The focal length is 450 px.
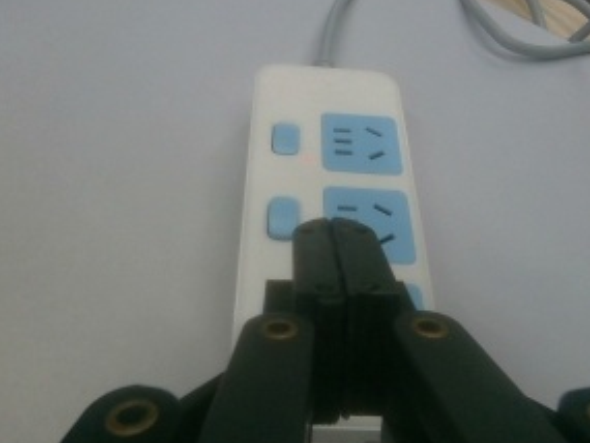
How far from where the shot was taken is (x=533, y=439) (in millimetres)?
50

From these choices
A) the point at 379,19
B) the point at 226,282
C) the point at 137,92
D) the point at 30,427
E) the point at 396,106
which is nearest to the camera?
the point at 30,427

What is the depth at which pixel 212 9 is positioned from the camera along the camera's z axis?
0.288m

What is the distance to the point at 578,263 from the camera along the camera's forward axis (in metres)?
0.212

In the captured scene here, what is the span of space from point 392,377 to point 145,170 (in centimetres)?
17.4

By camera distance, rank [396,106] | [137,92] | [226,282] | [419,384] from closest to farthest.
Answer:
[419,384], [226,282], [396,106], [137,92]

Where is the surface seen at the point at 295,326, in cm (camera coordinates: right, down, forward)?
(0.0, 1.7, 7.4)

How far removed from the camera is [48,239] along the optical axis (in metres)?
0.192

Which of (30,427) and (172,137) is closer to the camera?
(30,427)

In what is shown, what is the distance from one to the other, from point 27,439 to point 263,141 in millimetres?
141

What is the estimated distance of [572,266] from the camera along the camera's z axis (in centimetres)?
21.0

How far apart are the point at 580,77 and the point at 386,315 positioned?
0.283 metres

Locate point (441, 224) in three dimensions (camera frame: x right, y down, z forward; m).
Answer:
(0.070, 0.002, 0.216)

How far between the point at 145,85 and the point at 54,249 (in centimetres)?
10.5

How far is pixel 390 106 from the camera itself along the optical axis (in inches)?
8.37

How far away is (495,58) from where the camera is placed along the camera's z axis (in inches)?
11.32

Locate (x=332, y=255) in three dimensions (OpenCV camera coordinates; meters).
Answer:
(0.008, 0.008, 0.101)

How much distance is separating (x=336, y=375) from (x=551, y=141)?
23.1 centimetres

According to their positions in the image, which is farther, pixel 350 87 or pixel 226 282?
pixel 350 87

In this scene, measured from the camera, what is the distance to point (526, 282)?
20.4cm

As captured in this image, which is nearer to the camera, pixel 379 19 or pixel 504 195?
pixel 504 195

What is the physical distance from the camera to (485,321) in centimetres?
19.1

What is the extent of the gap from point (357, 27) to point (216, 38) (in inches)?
3.56
